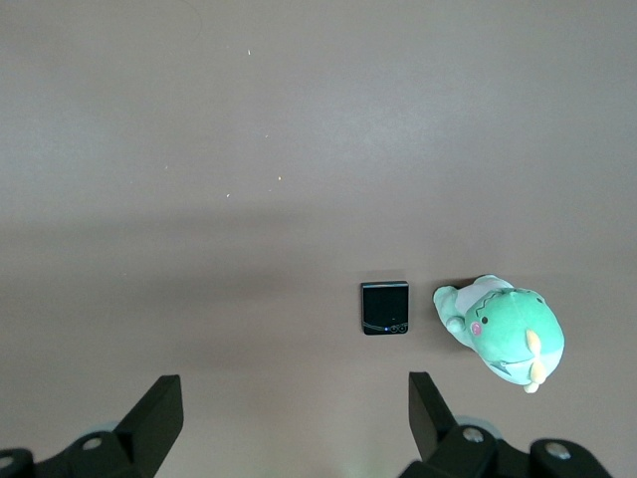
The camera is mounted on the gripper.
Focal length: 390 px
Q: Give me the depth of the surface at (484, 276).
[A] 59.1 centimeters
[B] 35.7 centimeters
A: [A]
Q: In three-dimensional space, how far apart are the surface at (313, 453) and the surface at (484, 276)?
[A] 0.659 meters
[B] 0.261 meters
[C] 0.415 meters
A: [C]
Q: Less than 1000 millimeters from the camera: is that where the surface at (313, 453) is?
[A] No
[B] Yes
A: [B]
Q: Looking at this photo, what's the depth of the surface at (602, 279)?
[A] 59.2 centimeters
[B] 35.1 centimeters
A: [A]
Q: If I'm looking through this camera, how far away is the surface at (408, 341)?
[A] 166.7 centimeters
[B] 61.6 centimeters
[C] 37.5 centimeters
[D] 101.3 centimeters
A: [B]
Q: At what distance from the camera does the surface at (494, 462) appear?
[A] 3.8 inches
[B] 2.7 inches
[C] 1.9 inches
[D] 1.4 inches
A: [A]
